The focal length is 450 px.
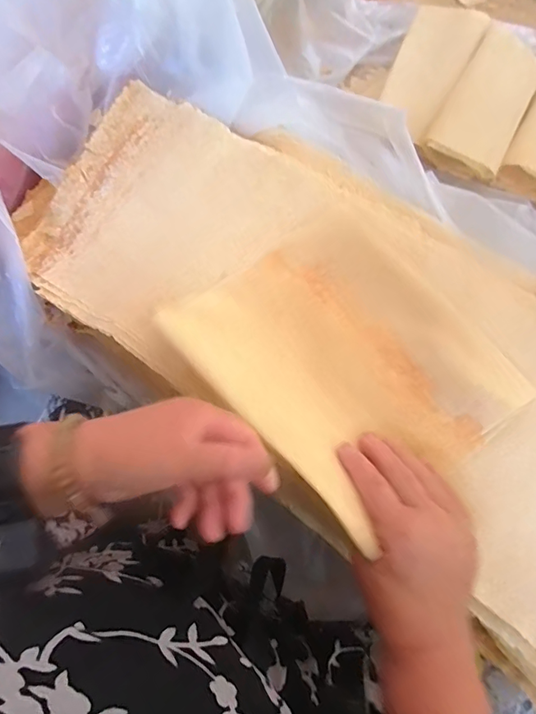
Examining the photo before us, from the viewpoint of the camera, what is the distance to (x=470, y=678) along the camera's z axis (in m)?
0.279

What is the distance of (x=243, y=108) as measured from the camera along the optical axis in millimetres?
542

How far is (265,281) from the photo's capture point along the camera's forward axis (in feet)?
1.454

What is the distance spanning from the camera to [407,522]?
11.84 inches

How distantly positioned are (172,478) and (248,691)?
0.146m

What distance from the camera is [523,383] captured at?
38.9 cm

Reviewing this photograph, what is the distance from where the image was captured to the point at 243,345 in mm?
404

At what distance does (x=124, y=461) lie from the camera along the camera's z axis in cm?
28.4

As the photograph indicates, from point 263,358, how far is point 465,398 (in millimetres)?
182

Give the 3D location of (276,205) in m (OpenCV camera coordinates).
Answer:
(0.009, -0.159, 0.480)

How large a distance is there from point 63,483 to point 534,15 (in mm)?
1026

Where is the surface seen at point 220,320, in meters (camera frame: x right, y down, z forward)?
(-0.044, -0.033, 0.416)

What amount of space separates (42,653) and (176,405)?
15.5cm

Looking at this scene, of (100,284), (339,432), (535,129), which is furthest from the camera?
(535,129)

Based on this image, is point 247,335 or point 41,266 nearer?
point 247,335

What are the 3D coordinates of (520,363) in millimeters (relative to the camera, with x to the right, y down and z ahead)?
(227, 6, 396)

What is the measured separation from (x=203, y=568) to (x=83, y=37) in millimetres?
600

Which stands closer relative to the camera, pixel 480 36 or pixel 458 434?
pixel 458 434

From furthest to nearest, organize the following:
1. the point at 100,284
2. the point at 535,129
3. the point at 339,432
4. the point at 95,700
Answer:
the point at 535,129 > the point at 100,284 > the point at 339,432 > the point at 95,700

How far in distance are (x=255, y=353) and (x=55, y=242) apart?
29.9 centimetres

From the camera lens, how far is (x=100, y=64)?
56.3 centimetres

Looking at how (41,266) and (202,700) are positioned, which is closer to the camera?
(202,700)

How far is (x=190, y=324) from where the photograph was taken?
0.401 meters
